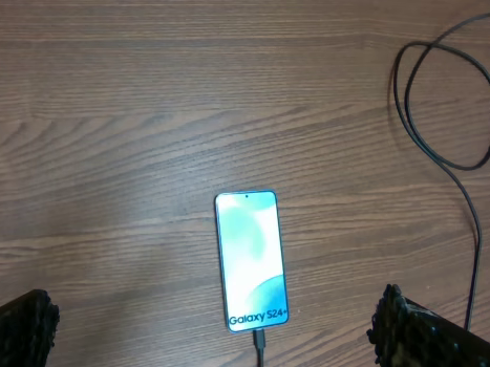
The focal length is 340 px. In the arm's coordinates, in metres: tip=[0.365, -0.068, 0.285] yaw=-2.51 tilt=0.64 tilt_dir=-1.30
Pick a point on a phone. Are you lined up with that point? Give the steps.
Phone: at (248, 223)
Going straight down, the gripper lands at: (150, 253)
Offset right in the picture ≈ 0.110 m
Offset up in the picture ≈ 0.036 m
Picture right, in the arm's axes = (cos(yaw), sin(yaw)) = (cos(-2.51), sin(-2.51)) = (-0.807, -0.590)
Picture up, in the arm's axes = (-sin(yaw), cos(yaw)) = (0.590, -0.807)
Move = offset right × picture right + offset up × picture up = 0.110 × (-0.807, -0.590) + 0.036 × (0.590, -0.807) = (-0.068, -0.094) m
New position = tip + move = (0.365, -0.068) + (-0.068, -0.094) = (0.297, -0.162) m
Length of the move = √((-0.068)² + (-0.094)²) = 0.116 m
Lined up (within 0.02 m)? 0.116 ≥ 0.02, so no
